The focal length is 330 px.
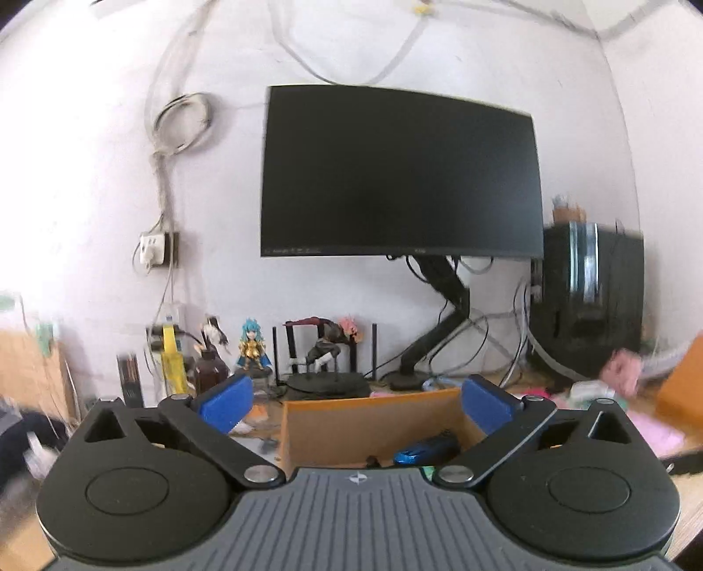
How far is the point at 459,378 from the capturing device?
0.882 m

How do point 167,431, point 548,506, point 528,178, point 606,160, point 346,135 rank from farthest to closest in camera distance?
point 606,160 → point 528,178 → point 346,135 → point 167,431 → point 548,506

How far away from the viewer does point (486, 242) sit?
647 mm

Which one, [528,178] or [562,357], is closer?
[528,178]

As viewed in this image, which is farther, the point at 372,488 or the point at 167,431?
the point at 167,431

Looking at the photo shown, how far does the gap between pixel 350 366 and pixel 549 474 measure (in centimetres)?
86.3

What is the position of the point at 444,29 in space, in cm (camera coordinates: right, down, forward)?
(28.5, -93.8, 82.2)

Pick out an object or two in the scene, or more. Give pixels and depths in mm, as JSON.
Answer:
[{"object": "open orange box", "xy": [374, 422], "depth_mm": 481}]

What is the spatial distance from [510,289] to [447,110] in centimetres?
55.3

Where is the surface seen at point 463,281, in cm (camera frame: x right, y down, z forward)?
(28.6, -5.4, 90.2)

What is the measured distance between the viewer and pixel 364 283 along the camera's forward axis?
881 millimetres

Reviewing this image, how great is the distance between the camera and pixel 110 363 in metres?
0.833

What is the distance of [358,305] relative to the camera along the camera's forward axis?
886 mm

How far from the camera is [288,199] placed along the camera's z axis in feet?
1.923

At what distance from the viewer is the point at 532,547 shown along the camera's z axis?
34 millimetres

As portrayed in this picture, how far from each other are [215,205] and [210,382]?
1.650 feet

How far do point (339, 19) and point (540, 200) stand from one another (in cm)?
86.3

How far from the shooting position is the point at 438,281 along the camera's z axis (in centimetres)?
80.0
